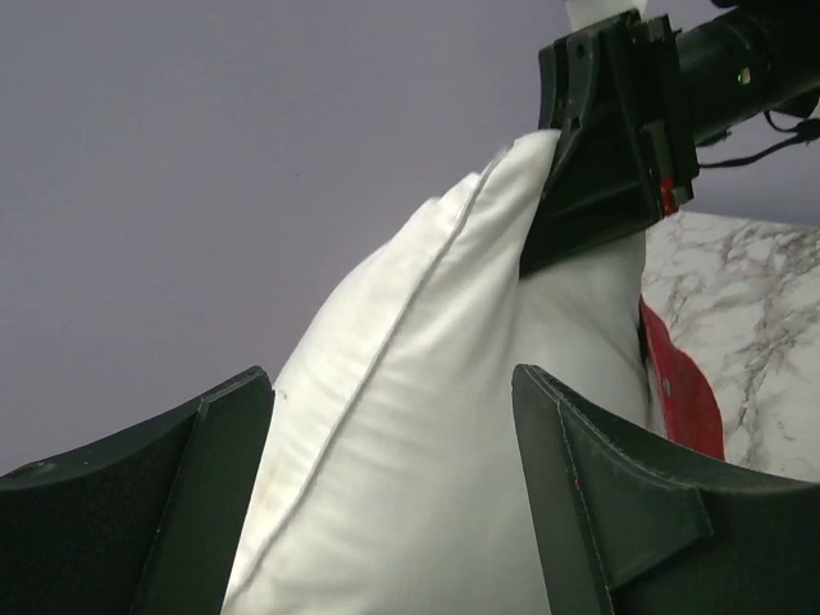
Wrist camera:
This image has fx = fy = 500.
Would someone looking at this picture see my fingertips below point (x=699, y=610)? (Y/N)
N.
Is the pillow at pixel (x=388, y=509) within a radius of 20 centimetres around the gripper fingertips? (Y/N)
Y.
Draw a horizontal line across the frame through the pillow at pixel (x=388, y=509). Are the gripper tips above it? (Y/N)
Y.
